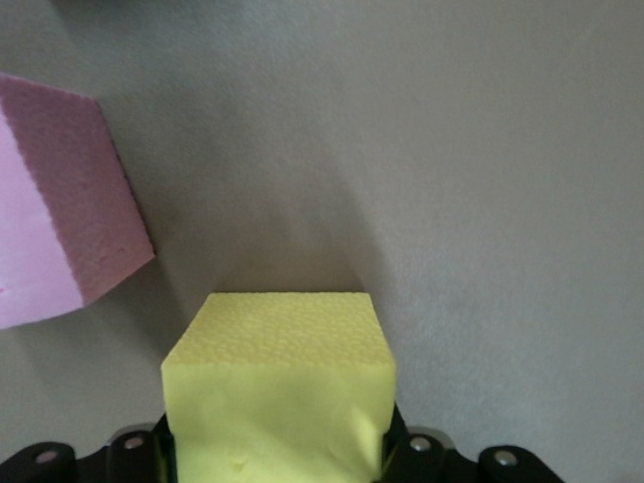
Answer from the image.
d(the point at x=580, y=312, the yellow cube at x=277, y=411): 13.2 centimetres
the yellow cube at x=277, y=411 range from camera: 11.7 centimetres
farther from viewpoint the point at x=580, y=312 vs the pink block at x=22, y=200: the point at x=580, y=312
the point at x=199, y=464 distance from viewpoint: 12.0 centimetres
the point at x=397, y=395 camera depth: 18.3 centimetres
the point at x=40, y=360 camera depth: 17.3 centimetres
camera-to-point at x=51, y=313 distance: 11.0 centimetres
